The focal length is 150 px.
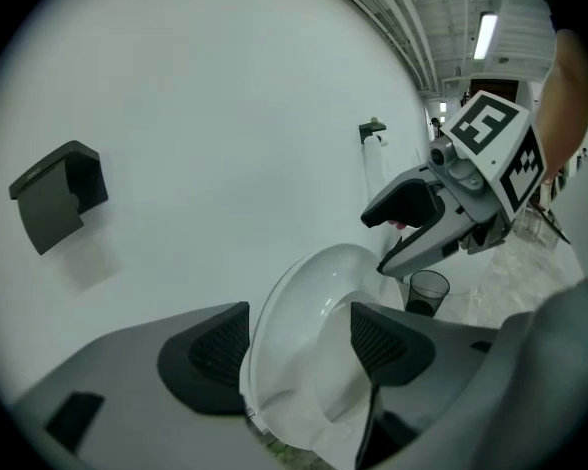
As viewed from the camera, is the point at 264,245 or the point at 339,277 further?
the point at 264,245

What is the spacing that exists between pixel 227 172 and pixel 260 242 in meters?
0.204

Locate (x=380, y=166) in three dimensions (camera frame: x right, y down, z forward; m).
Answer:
(0.435, -0.348, 0.652)

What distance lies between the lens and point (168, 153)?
0.788ft

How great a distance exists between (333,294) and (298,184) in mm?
372

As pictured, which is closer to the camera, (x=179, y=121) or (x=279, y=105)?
(x=179, y=121)

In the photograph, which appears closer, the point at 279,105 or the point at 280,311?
the point at 280,311

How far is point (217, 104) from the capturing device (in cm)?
27.0

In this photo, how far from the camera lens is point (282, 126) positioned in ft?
1.274

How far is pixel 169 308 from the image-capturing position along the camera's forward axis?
0.942 ft

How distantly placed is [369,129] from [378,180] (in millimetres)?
269

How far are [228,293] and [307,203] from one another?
0.373 m

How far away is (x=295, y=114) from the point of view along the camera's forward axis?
0.406 metres

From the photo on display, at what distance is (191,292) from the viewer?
32.0 centimetres

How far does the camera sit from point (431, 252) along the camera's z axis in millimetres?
98

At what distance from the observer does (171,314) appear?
0.291 m

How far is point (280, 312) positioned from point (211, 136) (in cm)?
38.2

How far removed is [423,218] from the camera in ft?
0.513

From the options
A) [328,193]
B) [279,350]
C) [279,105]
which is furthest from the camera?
[328,193]

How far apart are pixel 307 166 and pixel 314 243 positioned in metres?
0.278

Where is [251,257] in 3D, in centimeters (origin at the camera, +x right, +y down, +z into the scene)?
(-11.9, 6.3, 41.0)

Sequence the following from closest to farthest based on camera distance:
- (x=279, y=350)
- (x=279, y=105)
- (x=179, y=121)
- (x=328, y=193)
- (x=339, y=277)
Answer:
(x=279, y=350) → (x=339, y=277) → (x=179, y=121) → (x=279, y=105) → (x=328, y=193)

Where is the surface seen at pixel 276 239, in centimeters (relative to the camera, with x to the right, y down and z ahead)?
(-5.3, 1.4, 45.0)
